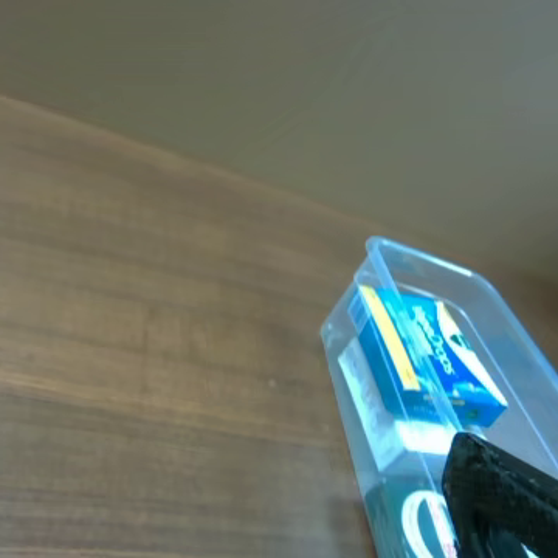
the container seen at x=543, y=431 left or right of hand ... right
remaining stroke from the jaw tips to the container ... 0.202 m
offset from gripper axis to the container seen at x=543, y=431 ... 0.241 m to the right, then 0.181 m down
